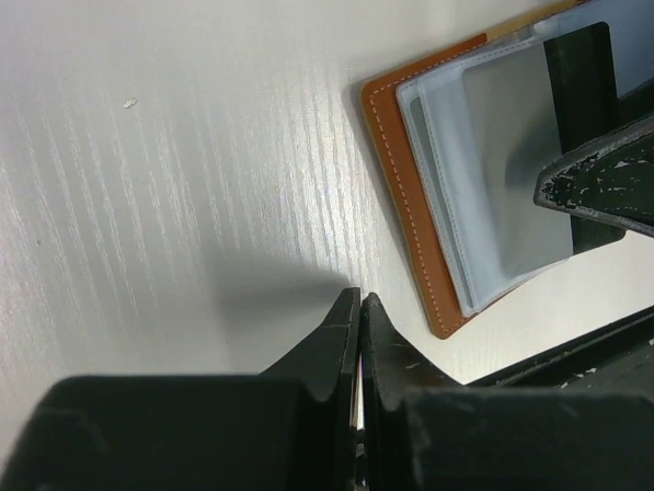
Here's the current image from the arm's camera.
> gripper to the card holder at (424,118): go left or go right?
Right
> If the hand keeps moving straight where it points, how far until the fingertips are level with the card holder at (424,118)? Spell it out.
Forty-four millimetres
